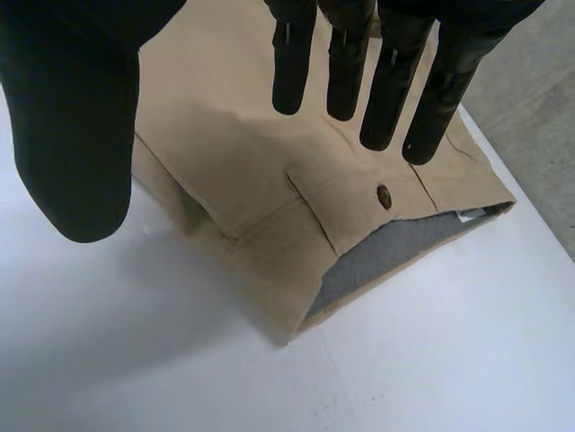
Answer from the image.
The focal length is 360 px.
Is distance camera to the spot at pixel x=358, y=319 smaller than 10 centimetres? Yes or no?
no
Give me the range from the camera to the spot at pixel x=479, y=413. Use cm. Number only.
22.1
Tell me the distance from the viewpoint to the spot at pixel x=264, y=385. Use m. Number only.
0.154
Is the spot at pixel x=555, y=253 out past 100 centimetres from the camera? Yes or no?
no
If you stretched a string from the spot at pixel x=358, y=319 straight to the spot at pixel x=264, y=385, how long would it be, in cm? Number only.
7.3
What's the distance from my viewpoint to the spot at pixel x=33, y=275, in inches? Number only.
5.0
